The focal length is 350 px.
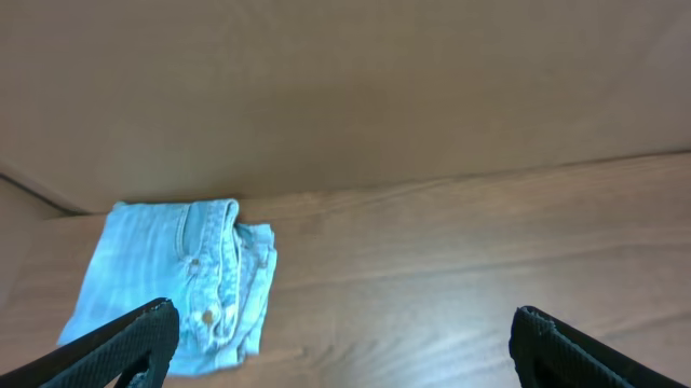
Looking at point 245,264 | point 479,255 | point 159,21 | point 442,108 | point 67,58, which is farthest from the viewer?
point 479,255

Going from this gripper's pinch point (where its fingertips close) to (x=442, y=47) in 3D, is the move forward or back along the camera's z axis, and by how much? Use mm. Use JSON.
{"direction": "forward", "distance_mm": 270}

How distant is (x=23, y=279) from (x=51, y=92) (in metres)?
0.38

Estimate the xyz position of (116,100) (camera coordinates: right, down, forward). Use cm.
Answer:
(-25.8, -10.5, 38.8)

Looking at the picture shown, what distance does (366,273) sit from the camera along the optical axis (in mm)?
533

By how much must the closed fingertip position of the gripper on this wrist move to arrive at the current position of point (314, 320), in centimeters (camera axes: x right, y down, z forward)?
(-4.5, 14.6, 40.6)

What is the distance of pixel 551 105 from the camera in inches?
18.16

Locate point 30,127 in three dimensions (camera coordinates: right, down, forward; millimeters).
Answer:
(-377, -80, 414)

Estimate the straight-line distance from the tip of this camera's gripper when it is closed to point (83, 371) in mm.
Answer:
57

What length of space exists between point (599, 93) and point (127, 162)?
643 millimetres

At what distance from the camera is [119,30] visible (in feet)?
1.03

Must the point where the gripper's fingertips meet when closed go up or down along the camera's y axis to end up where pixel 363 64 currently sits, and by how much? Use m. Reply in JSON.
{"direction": "up", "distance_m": 0.174}

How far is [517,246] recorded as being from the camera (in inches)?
21.17

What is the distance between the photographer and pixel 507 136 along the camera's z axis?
51.4 centimetres

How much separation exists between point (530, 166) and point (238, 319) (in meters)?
0.53

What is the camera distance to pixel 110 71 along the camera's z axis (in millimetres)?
354

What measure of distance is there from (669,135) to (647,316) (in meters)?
0.29

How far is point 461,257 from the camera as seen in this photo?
536mm

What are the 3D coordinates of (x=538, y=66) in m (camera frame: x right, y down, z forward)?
(0.220, -0.148, 0.400)

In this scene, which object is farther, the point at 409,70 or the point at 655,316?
the point at 655,316

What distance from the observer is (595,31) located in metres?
0.36

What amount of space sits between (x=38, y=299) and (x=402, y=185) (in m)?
0.61

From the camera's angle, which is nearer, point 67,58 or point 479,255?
point 67,58

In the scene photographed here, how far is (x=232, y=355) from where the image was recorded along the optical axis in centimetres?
44.3

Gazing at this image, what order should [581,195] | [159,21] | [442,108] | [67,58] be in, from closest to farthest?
[159,21] < [67,58] < [442,108] < [581,195]

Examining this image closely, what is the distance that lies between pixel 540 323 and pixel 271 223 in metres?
0.54
